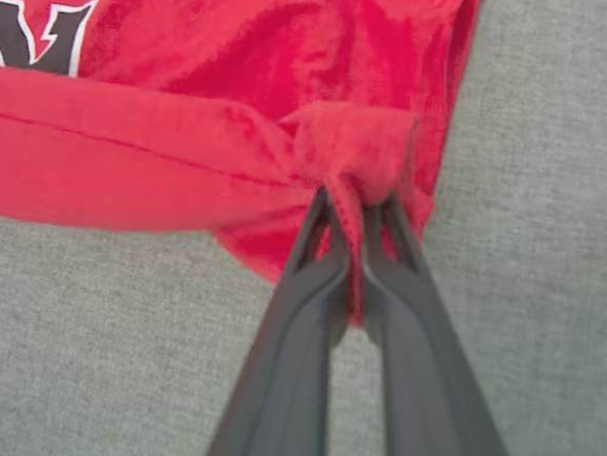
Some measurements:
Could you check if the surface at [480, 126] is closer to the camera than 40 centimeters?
yes
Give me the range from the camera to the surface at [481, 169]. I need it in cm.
around 15.6 centimeters
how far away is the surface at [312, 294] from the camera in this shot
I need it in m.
around 0.078 meters
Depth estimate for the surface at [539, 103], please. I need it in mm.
around 153 millimeters
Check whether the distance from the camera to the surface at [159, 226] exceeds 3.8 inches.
yes
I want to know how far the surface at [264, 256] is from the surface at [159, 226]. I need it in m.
around 0.035 meters
